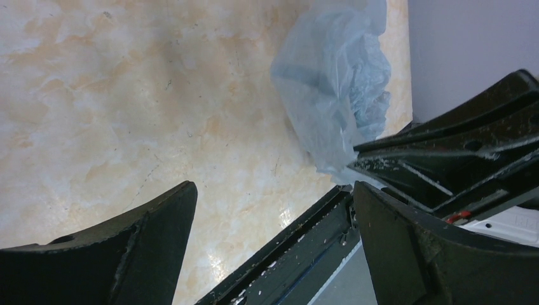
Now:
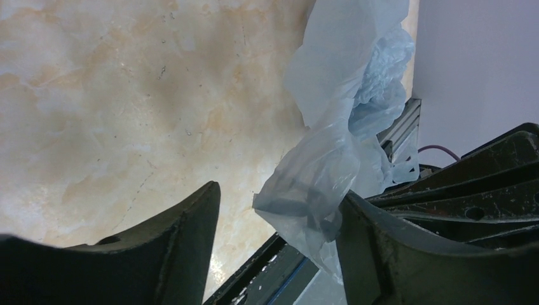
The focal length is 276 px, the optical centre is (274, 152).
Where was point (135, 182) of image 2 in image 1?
[144, 171]
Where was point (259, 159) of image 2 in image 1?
[254, 164]
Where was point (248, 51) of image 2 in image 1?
[241, 70]
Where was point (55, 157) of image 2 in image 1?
[83, 143]
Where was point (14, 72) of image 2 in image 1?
[61, 78]
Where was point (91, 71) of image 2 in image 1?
[114, 80]
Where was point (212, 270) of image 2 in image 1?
[211, 265]
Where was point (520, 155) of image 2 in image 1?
moved
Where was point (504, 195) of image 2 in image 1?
moved
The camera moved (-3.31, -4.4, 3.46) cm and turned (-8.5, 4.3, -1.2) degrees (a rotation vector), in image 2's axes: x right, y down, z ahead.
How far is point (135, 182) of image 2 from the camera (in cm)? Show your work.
In image 1: (144, 171)
Lens distortion: small
Corrected for the turn = (144, 171) rotated by (8.5, -4.3, 1.2) degrees = (118, 127)
Disparity in y = 127 − 182 = -55 px
Pixels from centre = 127 − 152 = -25 px
Depth = (focal length × move down − pixels from centre × move ahead) ÷ disparity = (276 × (-4.4) − (-25) × 3.46) ÷ (-55) = (-1214.4 − (-86.5)) ÷ (-55) = -1127.9 ÷ (-55) = 20.5 cm
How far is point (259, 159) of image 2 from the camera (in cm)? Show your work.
In image 1: (254, 164)
Lens distortion: small
Corrected for the turn = (254, 164) rotated by (8.5, -4.3, 1.2) degrees = (233, 122)
Disparity in y = 122 − 159 = -37 px
Pixels from centre = 122 − 152 = -30 px
Depth = (focal length × move down − pixels from centre × move ahead) ÷ disparity = (276 × (-4.4) − (-30) × 3.46) ÷ (-37) = (-1214.4 − (-103.8)) ÷ (-37) = -1110.6 ÷ (-37) = 30.0 cm
